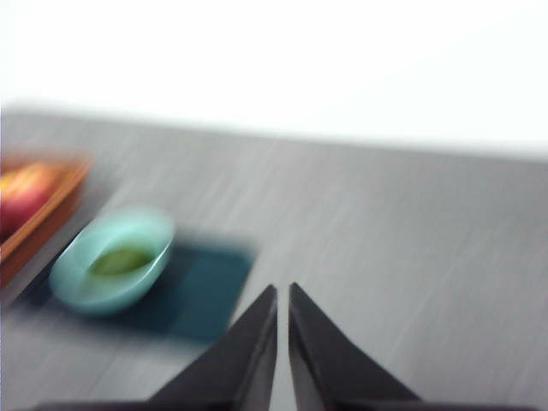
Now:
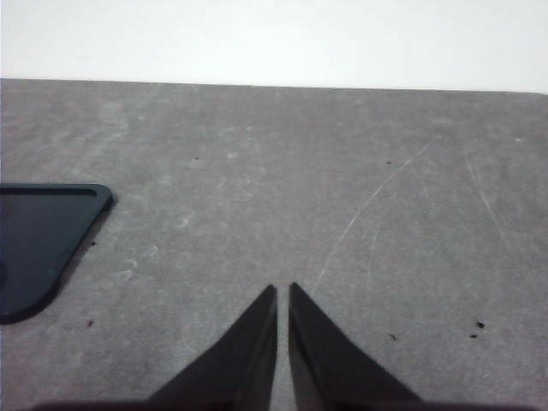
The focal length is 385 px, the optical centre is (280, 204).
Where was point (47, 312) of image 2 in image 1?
hidden
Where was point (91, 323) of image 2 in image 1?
hidden
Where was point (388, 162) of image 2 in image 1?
[462, 241]
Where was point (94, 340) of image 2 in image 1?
hidden
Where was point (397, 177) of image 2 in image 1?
[468, 259]
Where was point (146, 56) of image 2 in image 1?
[270, 111]
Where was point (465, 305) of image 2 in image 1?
[496, 386]
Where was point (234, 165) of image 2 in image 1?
[336, 232]
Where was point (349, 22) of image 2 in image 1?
[447, 94]
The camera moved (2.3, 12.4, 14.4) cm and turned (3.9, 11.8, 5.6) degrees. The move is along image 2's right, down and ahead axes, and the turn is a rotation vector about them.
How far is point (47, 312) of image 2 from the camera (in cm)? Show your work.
In image 1: hidden, so can't triangulate
Depth ≈ 25.9 cm
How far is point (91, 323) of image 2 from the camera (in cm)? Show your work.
In image 1: hidden, so can't triangulate
Depth ≈ 25.5 cm
